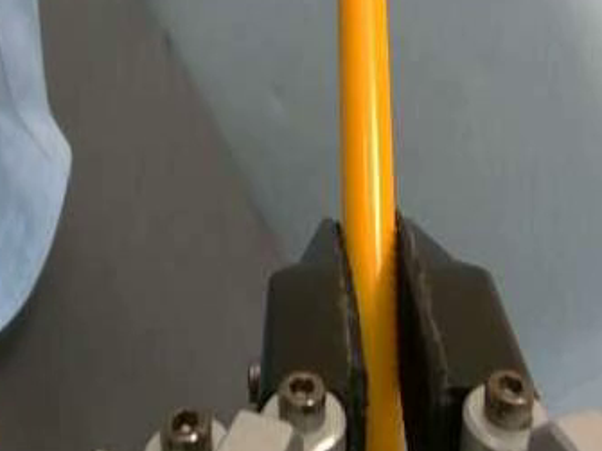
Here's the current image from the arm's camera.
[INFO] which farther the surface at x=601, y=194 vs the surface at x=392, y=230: the surface at x=601, y=194
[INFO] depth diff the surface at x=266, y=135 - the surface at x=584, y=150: 126 mm
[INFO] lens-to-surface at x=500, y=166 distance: 530 mm
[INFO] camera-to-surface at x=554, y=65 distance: 502 mm
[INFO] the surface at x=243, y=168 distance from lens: 631 mm
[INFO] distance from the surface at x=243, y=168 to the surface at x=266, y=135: 36 mm
